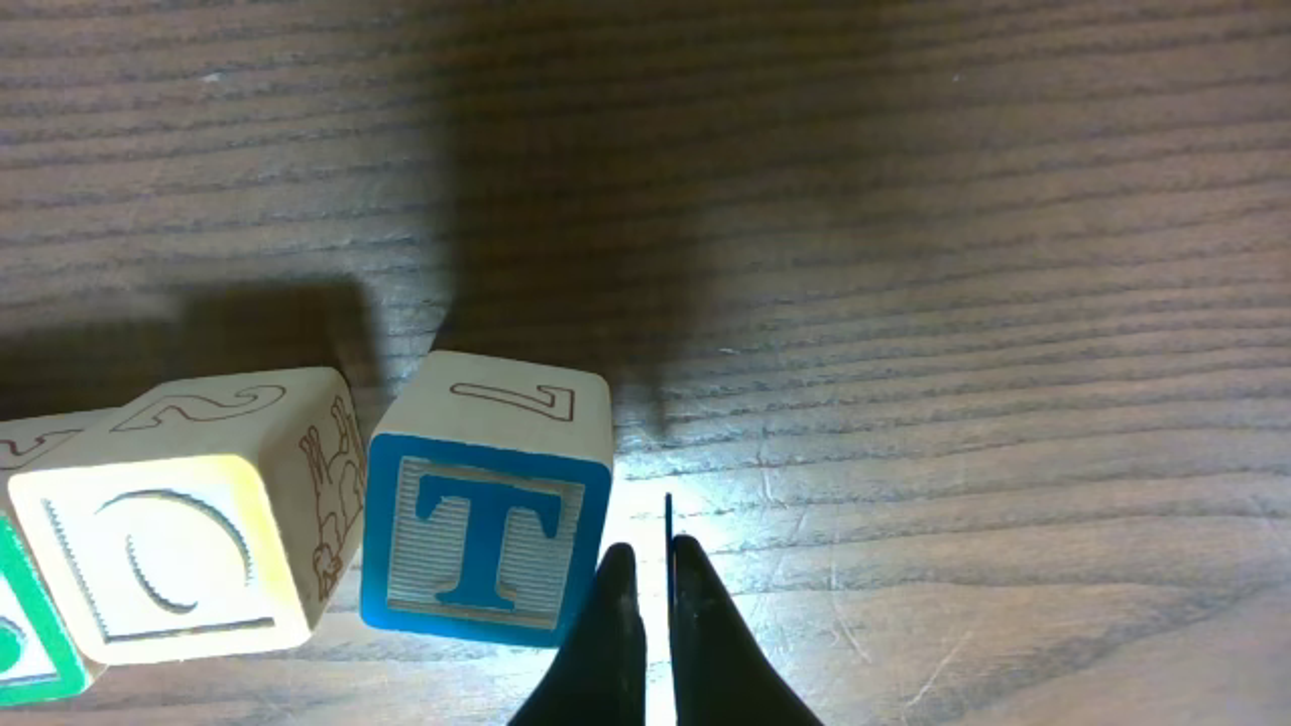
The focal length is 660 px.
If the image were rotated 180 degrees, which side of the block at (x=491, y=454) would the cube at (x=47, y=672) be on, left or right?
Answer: Right
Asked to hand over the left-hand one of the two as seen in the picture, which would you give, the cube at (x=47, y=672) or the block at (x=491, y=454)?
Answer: The cube
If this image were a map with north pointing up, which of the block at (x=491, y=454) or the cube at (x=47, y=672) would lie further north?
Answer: The block
